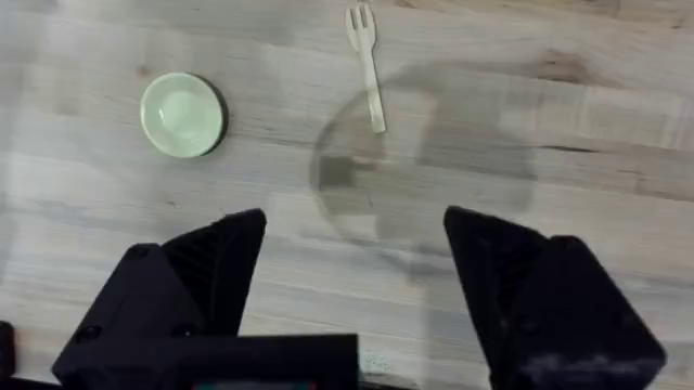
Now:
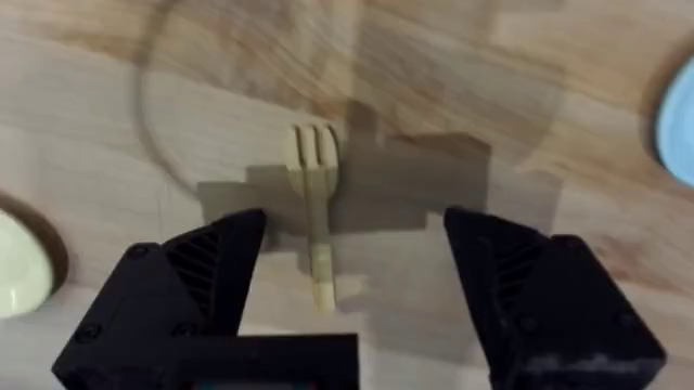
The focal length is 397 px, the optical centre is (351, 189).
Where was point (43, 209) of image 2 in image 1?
[219, 85]
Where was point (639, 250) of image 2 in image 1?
[579, 58]
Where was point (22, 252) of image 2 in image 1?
[208, 110]
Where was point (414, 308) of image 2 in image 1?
[439, 127]
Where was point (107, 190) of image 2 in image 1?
[253, 66]
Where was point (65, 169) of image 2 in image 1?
[232, 57]
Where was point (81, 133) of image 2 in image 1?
[242, 34]
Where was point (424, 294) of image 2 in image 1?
[443, 114]
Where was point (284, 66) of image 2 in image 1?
out of view
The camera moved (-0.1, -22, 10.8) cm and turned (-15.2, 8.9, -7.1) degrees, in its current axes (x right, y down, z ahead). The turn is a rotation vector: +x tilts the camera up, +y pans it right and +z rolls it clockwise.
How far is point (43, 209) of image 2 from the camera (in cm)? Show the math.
Match in image 1: (219, 85)
Lens distortion: small
Corrected for the turn = (219, 85) rotated by (15.2, -8.9, 7.1) degrees = (148, -76)
Parallax in y = -76 − 209 = -285 px
Pixels from centre = -76 − 189 = -265 px
Depth = (focal length × move down − pixels from centre × move ahead) / parallax = (397 × (-22) − (-265) × 10.8) / (-285) = (-8734 − (-2862)) / (-285) = -5872 / (-285) = 20.6 cm
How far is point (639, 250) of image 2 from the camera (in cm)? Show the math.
Match in image 1: (579, 58)
Lens distortion: small
Corrected for the turn = (579, 58) rotated by (15.2, -8.9, 7.1) degrees = (545, -28)
Parallax in y = -28 − 250 = -278 px
Pixels from centre = -28 − 189 = -217 px
Depth = (focal length × move down − pixels from centre × move ahead) / parallax = (397 × (-22) − (-217) × 10.8) / (-278) = (-8734 − (-2343.6)) / (-278) = -6390.4 / (-278) = 23.0 cm
